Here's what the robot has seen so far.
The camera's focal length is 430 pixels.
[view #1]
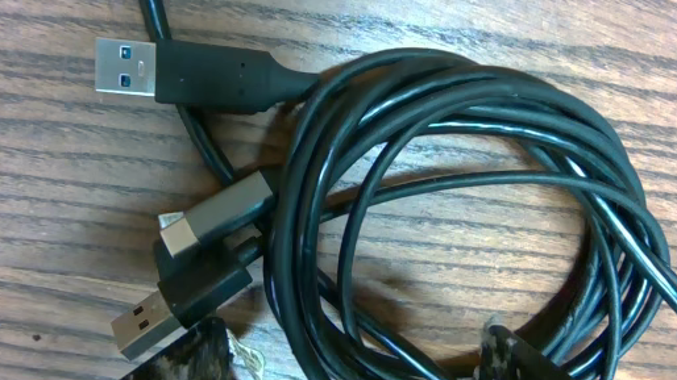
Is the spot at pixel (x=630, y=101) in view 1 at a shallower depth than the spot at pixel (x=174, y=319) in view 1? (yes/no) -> No.
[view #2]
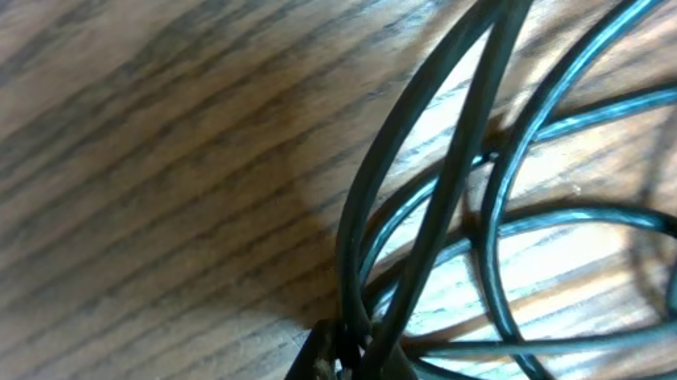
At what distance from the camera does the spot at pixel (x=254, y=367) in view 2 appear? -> Around 0.105 m.
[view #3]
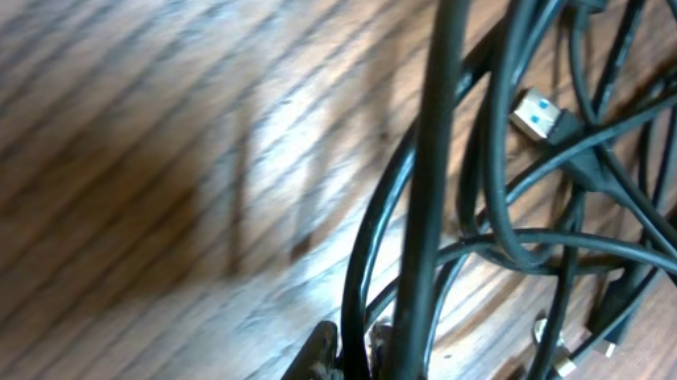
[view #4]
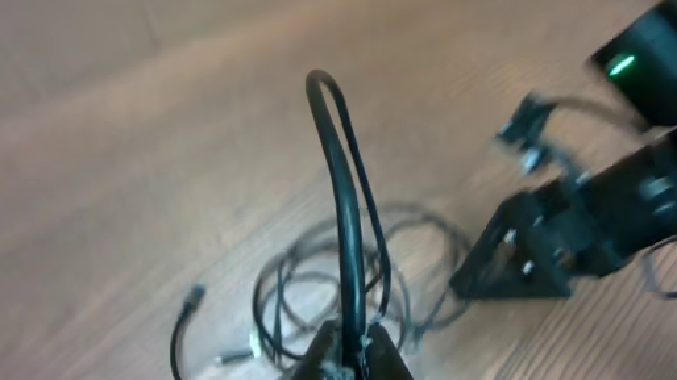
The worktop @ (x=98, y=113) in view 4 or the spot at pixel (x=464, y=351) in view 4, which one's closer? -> The spot at pixel (x=464, y=351) in view 4.
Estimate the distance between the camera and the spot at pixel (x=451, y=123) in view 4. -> Around 0.550 m.
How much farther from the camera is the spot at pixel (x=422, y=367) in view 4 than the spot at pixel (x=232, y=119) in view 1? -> 0.286 m.
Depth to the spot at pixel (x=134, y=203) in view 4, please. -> Around 0.459 m.
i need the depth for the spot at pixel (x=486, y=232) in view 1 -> Around 0.128 m.
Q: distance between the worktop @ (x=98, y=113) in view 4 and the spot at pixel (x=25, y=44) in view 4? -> Around 0.095 m.
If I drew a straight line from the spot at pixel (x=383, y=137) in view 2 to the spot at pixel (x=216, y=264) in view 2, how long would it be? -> Around 0.046 m.
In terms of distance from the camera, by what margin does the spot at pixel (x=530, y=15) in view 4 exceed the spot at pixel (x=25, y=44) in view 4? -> Around 0.205 m.
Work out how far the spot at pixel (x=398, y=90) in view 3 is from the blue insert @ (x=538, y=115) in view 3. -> Around 0.048 m.
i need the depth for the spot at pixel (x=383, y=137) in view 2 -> Around 0.090 m.
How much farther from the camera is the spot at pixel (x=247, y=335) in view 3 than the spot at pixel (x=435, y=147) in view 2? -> 0.022 m.
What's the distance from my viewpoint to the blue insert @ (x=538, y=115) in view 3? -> Around 0.129 m.
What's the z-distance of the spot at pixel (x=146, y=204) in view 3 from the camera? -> Around 0.098 m.
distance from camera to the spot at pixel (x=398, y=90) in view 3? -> Around 0.115 m.
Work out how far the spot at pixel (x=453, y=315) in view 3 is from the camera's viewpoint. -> Around 0.140 m.
